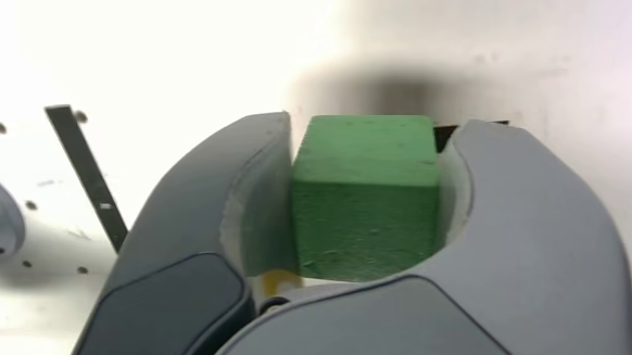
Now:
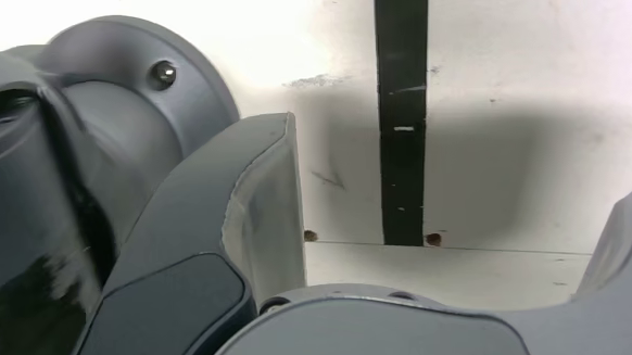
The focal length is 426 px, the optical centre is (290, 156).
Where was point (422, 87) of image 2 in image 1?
[104, 183]
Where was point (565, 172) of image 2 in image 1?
hidden
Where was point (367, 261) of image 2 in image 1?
hidden
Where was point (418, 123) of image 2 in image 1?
[111, 201]
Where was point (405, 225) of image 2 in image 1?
hidden
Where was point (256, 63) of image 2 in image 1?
[14, 174]
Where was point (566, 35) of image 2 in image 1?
[159, 155]
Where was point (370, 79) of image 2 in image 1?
[76, 180]
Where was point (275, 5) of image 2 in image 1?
[12, 145]
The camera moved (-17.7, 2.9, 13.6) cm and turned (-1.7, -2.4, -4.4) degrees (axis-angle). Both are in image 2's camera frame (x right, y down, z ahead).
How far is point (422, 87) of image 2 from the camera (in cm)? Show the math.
In image 1: (104, 183)
Lens distortion: small
Corrected for the turn = (104, 183) rotated by (1.7, 2.4, 4.4) degrees = (124, 157)
Shift in x = 124 - 422 = -298 px
Pixels from centre = 124 - 290 = -166 px
Depth = (focal length * move right - pixels from centre * move ahead) / shift = (426 * (-17.7) - (-166) * 13.6) / (-298) = (-7540.2 - (-2257.6)) / (-298) = -5282.6 / (-298) = 17.7 cm
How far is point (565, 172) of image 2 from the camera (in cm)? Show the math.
In image 1: hidden, so can't triangulate
Depth ≈ 18.3 cm
